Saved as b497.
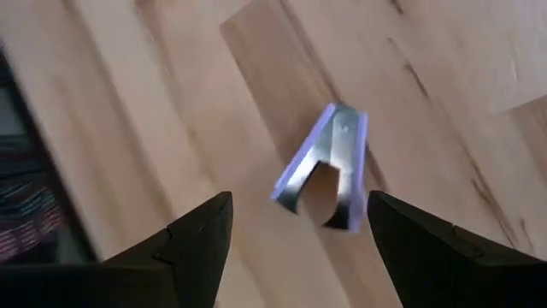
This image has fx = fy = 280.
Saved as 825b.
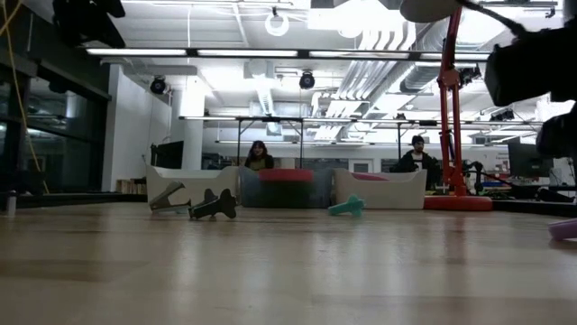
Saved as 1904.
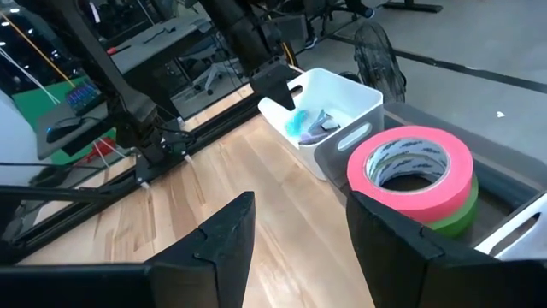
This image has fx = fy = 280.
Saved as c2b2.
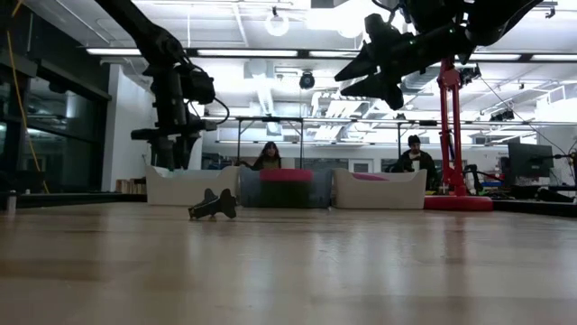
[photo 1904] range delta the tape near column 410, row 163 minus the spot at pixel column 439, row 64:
-170 centimeters
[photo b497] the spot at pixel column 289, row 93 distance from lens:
15 centimeters
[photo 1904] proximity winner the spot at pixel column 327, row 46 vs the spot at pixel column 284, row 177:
The spot at pixel column 284, row 177
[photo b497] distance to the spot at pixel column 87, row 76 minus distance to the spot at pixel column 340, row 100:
7 centimeters
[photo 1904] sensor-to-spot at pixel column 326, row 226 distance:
36 centimeters
